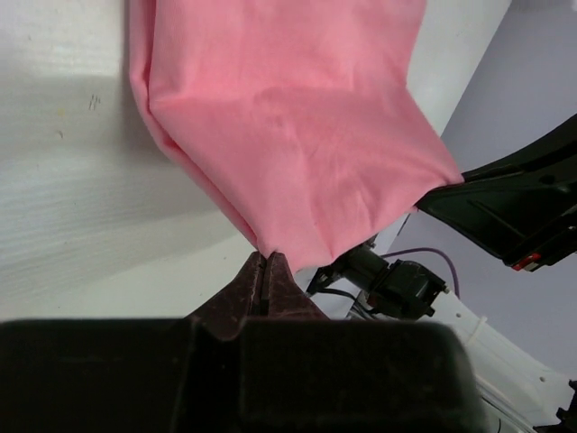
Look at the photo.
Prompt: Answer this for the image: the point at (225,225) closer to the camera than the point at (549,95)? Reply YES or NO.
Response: YES.

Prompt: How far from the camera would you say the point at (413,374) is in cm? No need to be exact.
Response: 3 cm.

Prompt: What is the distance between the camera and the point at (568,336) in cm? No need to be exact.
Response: 65 cm.

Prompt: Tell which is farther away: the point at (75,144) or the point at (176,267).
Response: The point at (176,267).

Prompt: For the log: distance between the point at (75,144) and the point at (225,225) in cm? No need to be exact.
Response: 14 cm.

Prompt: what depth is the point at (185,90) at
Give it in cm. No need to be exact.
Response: 18 cm.

